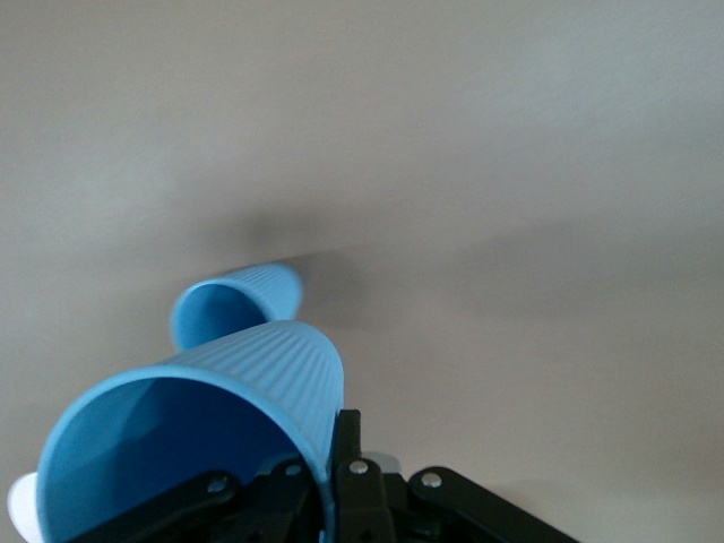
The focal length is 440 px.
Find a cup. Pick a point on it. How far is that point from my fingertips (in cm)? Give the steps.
Where the fingertips would meet: pixel (336, 432), depth ~ 16.4 cm
Cup: pixel (252, 396), depth ~ 11.5 cm
Ahead = object depth - fingertip depth = 11.5 - 16.4 = -4.9 cm
Right of the fingertips ~ -1.9 cm
Down from the fingertips ~ -2.7 cm
Distance = sqrt(ahead**2 + right**2 + down**2) = sqrt((-4.9)**2 + (-1.9)**2 + (-2.7)**2) = 5.9 cm
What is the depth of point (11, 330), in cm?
46.5
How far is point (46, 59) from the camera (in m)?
0.380
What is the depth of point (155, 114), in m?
0.381
